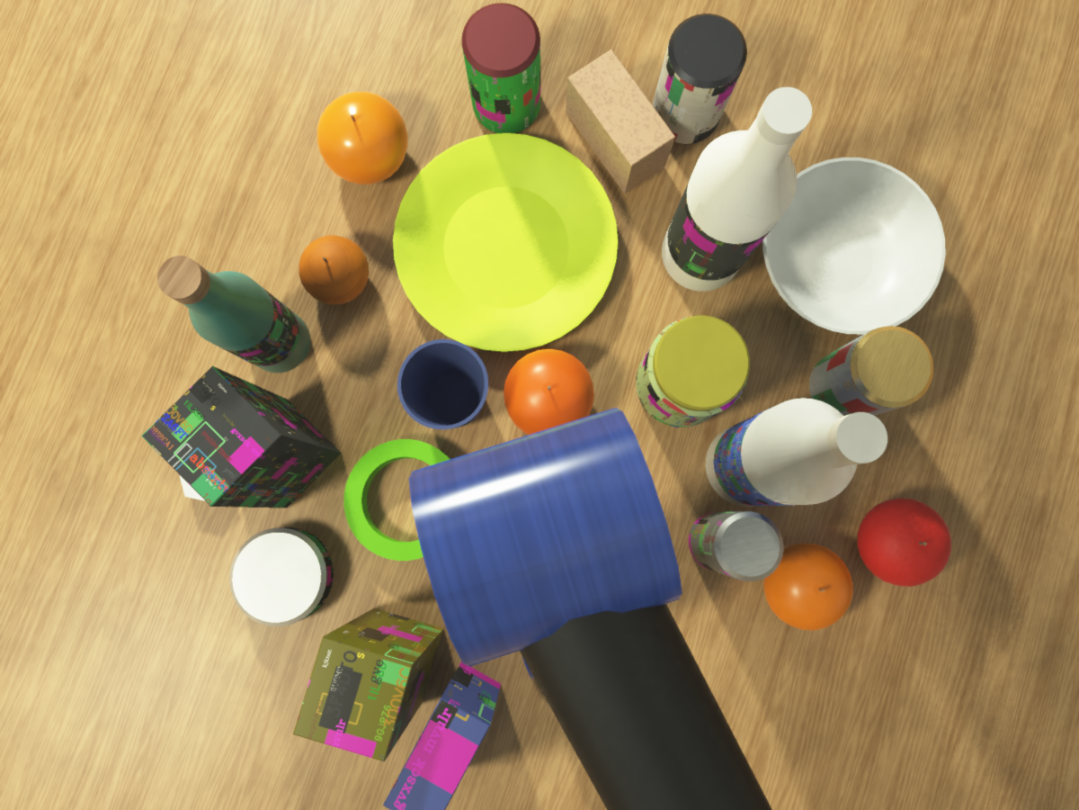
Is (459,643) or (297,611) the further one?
(297,611)

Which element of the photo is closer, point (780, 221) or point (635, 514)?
point (635, 514)

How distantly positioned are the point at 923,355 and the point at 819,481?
185 mm

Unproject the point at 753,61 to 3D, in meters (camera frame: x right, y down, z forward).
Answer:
(0.208, -0.333, 0.872)

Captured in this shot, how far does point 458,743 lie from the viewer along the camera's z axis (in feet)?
2.10

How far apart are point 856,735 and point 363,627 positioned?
17.54 inches

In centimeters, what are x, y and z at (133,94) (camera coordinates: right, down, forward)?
(-39.4, -30.1, 87.1)

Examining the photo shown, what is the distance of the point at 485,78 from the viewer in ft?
2.48

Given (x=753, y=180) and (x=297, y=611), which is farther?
(x=297, y=611)

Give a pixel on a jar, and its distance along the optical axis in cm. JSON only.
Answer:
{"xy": [692, 371], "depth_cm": 71.4}

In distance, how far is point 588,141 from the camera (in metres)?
0.86

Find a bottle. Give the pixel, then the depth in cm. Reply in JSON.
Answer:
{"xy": [236, 314], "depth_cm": 67.6}

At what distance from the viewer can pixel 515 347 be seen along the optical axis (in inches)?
32.07

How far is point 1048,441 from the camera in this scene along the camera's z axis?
826mm

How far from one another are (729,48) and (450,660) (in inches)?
22.80

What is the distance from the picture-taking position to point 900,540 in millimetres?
749

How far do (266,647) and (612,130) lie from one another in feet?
1.82

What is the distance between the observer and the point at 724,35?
746mm

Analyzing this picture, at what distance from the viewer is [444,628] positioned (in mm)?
809
